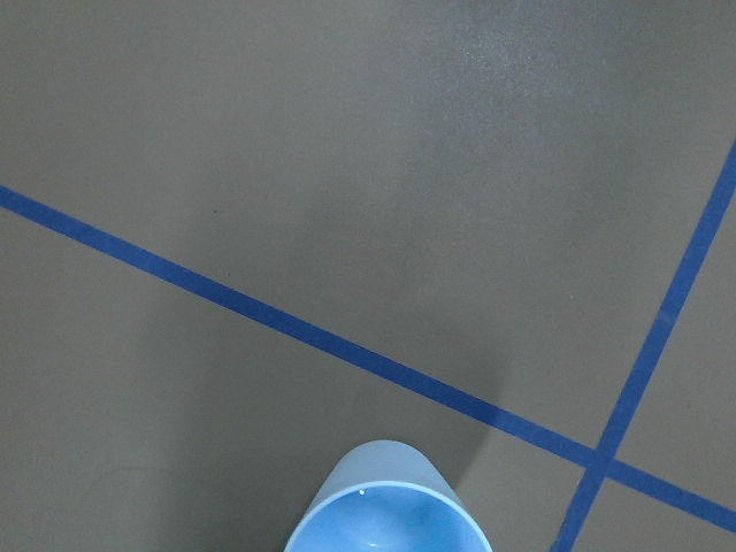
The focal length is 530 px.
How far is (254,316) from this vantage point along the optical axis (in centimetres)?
26.4

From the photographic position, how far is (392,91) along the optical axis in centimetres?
26.0

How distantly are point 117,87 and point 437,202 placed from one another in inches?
6.64

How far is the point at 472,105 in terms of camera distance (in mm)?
259

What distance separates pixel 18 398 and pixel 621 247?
0.310 metres

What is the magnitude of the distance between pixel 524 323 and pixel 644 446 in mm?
85

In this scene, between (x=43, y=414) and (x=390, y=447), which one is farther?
(x=43, y=414)

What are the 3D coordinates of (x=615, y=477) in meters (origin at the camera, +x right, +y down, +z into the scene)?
(0.123, 0.101, 0.262)

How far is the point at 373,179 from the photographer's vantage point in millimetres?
261

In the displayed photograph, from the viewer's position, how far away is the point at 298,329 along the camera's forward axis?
0.866 ft

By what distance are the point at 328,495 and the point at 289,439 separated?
0.076 metres

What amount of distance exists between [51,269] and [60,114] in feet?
0.255

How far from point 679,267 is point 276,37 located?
227mm

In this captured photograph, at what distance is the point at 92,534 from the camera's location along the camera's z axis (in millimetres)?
269

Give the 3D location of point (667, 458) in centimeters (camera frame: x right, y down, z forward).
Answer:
(14.8, 9.1, 26.1)

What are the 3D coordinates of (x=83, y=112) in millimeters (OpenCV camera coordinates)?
(-142, -81, 264)

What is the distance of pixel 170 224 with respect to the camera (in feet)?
0.867

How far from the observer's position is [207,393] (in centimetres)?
26.6

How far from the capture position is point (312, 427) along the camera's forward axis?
0.870 feet
